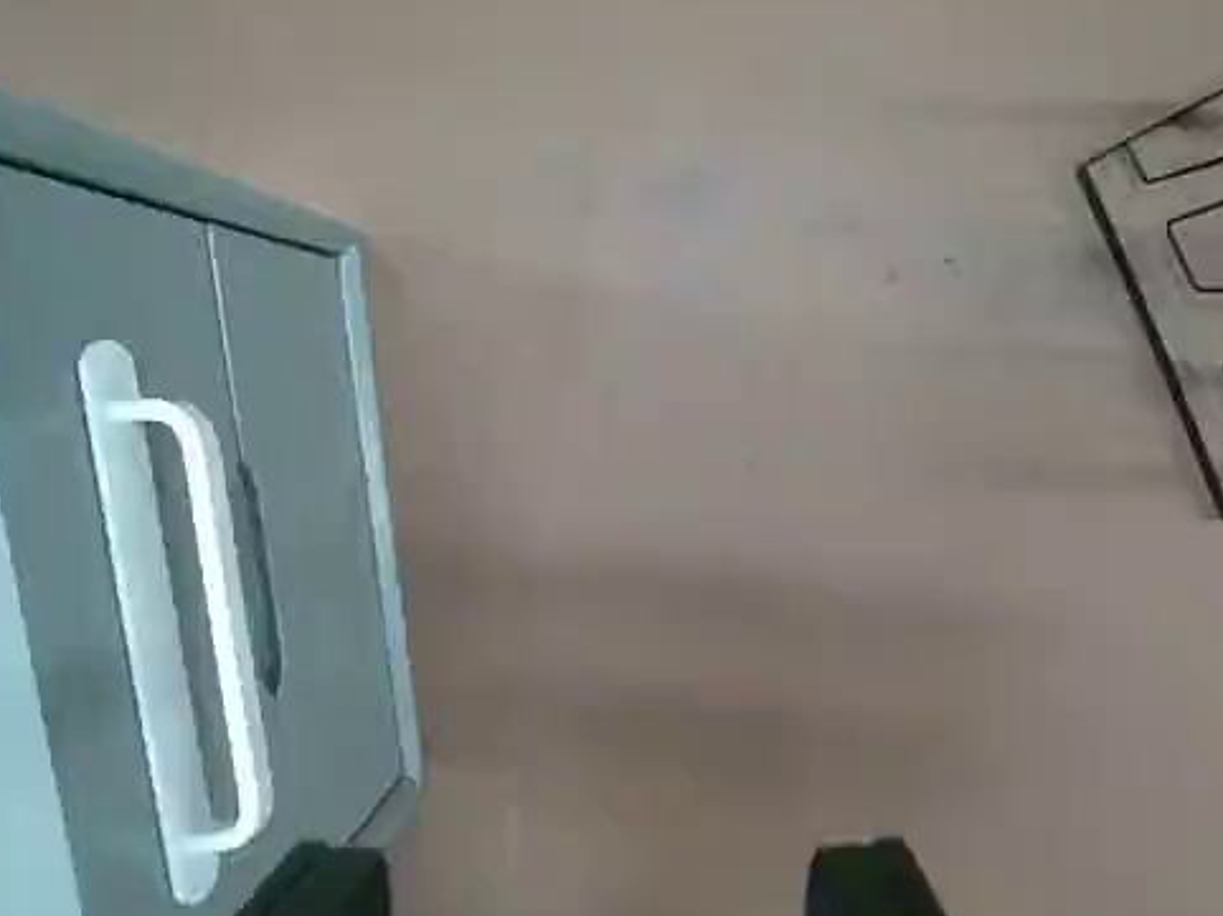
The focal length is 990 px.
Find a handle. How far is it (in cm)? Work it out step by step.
Location: (115, 404)
Opposite edges: (148, 400), (223, 853)
Size in the image = sqrt((223 - 148)^2 + (853 - 400)^2) = 459 px
Real size ≈ 16.6 cm
Depth = focal length * real size / size in the image = 990 * 16.6 / 459 = 35.8 cm
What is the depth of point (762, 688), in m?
0.611
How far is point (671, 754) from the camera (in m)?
0.622
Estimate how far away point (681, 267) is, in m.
0.566
